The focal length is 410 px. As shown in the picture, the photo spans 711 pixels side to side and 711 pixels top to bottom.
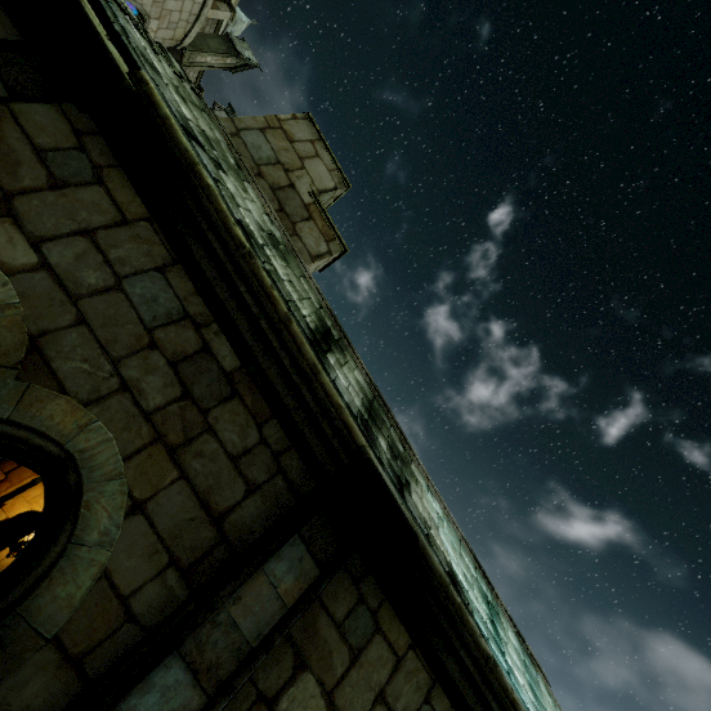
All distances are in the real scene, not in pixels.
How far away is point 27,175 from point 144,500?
212cm

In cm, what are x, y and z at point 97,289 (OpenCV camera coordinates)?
(-163, -42, 267)

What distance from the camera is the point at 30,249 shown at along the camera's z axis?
8.28ft

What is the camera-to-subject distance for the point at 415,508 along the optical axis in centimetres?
435

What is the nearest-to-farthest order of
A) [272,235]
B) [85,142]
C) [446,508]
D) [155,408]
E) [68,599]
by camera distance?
[68,599] < [155,408] < [85,142] < [272,235] < [446,508]

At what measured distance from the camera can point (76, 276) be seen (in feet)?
8.58

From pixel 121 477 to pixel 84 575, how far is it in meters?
0.51

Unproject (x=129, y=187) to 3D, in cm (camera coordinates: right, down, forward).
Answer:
(-160, -119, 298)

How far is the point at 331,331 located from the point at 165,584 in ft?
10.4

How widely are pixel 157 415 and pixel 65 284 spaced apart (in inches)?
38.1

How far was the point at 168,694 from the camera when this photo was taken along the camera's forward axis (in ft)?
7.15

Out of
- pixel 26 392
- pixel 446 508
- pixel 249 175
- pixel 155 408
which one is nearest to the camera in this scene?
pixel 26 392

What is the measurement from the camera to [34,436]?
2263 mm

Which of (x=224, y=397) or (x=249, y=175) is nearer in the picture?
(x=224, y=397)

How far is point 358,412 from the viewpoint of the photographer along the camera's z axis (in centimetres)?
428

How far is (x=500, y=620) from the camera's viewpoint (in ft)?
17.3

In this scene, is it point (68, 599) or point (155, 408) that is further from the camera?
point (155, 408)

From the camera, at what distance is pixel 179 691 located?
7.25 ft

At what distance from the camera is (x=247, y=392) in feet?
10.0

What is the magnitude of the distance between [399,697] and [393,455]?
2193mm

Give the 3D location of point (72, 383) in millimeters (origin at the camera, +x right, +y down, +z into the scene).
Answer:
(-1637, 160, 2450)

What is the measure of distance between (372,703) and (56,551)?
2357mm

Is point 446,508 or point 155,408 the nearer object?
point 155,408
